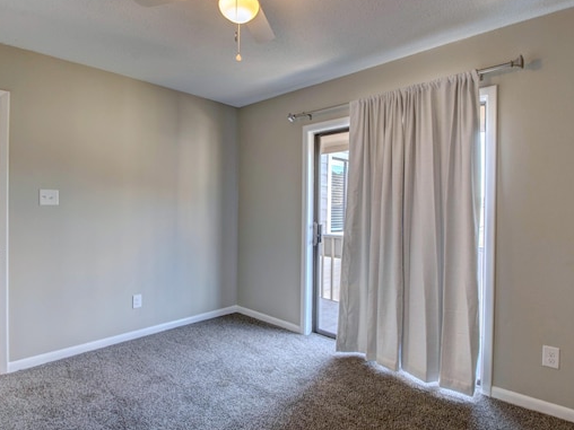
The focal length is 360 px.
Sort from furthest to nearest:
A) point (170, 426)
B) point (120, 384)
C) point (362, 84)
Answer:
point (362, 84)
point (120, 384)
point (170, 426)

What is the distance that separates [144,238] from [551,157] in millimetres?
3215

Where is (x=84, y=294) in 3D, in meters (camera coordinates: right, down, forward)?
(-1.70, 0.66, 3.02)

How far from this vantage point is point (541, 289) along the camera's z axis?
216 centimetres

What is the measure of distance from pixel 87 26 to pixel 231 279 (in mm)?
2748

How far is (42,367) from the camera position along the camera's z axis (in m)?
2.71

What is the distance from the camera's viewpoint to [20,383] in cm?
246

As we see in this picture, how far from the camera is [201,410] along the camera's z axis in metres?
2.16

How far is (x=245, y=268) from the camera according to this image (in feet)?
13.4

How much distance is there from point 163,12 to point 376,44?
4.69ft

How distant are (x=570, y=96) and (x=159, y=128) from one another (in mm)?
3171

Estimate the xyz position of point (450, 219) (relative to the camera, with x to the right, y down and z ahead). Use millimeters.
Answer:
(1079, 30, 2386)

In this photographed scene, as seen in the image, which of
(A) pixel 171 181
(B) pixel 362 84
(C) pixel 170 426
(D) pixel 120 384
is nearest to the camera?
(C) pixel 170 426

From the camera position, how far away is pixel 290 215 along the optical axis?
3.61 meters

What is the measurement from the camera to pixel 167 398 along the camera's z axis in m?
2.28

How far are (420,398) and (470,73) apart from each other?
6.92ft

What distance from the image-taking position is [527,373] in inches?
87.0

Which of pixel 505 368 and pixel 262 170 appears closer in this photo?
pixel 505 368

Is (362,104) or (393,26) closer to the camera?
(393,26)

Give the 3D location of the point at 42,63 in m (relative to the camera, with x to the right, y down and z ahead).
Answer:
(-1.87, -1.16, 2.75)

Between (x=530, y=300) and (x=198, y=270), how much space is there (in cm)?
293

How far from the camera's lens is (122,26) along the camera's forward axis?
2.30 metres

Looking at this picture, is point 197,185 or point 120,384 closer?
point 120,384
